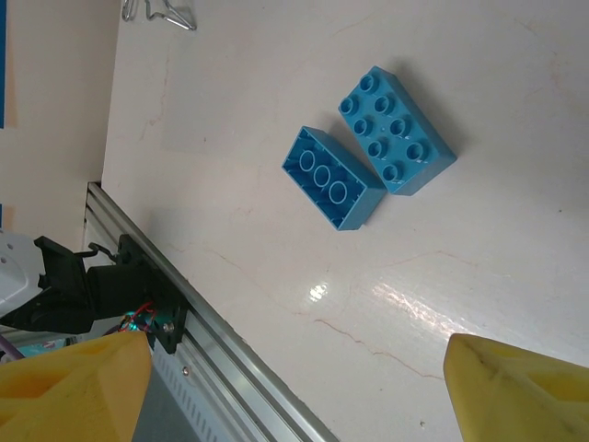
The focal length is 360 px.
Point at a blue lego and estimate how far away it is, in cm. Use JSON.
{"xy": [342, 188], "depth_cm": 21.1}
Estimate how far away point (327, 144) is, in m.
0.216
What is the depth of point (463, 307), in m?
0.177
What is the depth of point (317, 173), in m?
0.219
